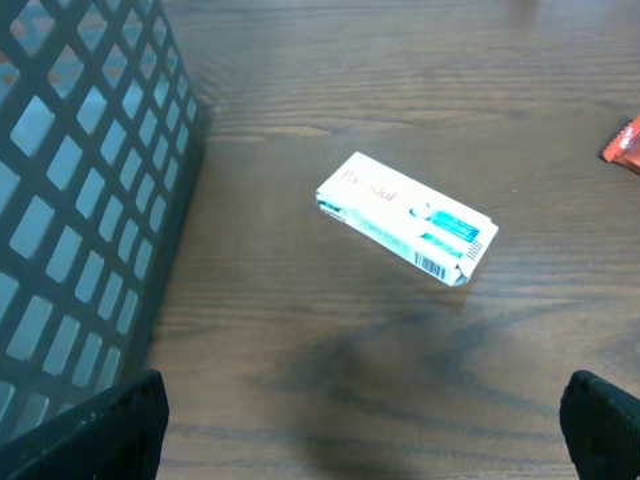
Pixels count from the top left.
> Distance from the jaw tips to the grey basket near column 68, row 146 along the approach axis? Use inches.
The grey basket near column 68, row 146 is 5.2 in ahead.
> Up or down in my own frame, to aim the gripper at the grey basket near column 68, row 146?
For pointing at the grey basket near column 68, row 146, the required vertical shift in the end effector's frame is up.
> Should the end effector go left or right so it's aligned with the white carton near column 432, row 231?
Right.
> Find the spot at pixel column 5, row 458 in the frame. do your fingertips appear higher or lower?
In the frame, the fingertips appear higher than the spot at pixel column 5, row 458.
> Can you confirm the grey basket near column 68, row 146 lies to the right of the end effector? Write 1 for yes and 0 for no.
0
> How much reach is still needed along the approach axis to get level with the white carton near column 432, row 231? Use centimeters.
About 20.3 cm.
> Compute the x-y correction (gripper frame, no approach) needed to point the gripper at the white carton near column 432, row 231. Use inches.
Move 1.8 in to the right and 2.1 in down.
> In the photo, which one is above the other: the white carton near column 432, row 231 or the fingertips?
The white carton near column 432, row 231 appears above the fingertips in the photo.
